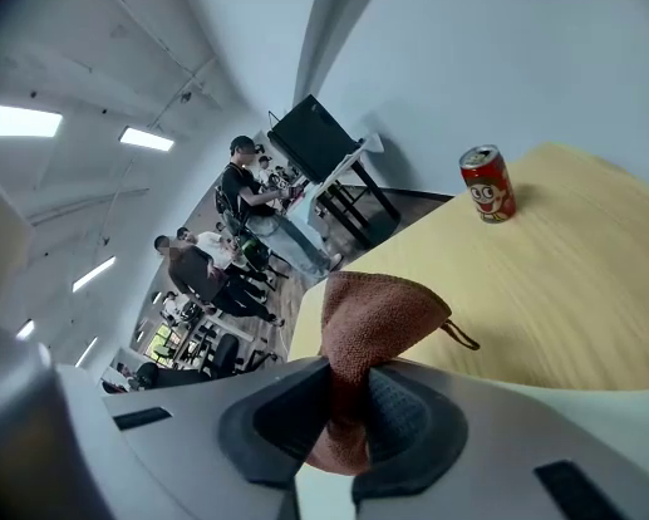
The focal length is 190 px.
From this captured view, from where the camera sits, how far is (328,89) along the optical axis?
4.305ft

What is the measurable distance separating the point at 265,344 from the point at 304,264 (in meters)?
1.108

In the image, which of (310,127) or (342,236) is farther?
(342,236)

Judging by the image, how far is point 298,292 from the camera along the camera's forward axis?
2349mm

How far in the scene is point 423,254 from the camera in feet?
0.844

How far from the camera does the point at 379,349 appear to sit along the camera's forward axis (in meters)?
0.090

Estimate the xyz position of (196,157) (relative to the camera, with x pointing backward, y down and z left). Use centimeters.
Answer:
(-353.2, -220.8, 284.4)

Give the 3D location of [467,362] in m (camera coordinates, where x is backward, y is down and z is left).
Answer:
(-0.133, 0.095, -0.129)

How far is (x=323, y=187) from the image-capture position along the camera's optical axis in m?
1.236

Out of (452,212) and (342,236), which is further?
(342,236)

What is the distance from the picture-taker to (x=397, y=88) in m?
0.802

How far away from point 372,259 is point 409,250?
8.2cm

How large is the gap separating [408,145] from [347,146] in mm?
446

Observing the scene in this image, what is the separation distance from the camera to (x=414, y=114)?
0.876 meters

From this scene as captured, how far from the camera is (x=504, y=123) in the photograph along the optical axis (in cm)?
47.4

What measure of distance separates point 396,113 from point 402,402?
142.6cm

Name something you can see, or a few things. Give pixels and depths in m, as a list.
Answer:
- cloth [373,315]: 0.097 m
- can [488,185]: 0.156 m

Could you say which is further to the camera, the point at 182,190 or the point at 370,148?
the point at 182,190
